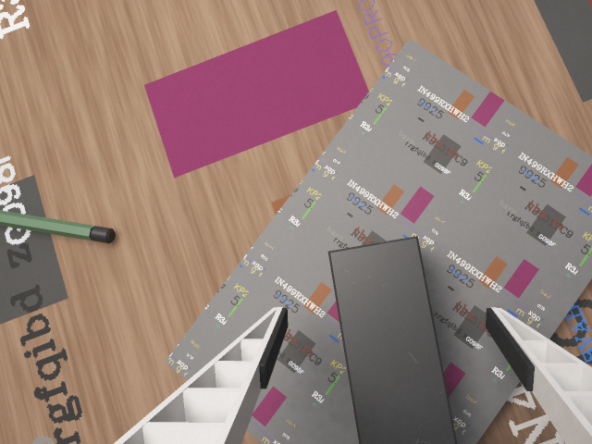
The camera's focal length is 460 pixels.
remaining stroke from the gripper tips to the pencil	5 centimeters
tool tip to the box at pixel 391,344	1 centimeter
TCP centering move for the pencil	left by 16 centimeters and up by 2 centimeters
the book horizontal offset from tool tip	right by 4 centimeters
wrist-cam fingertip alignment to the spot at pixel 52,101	left by 16 centimeters and up by 8 centimeters
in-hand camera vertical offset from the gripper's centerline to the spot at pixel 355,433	down by 6 centimeters
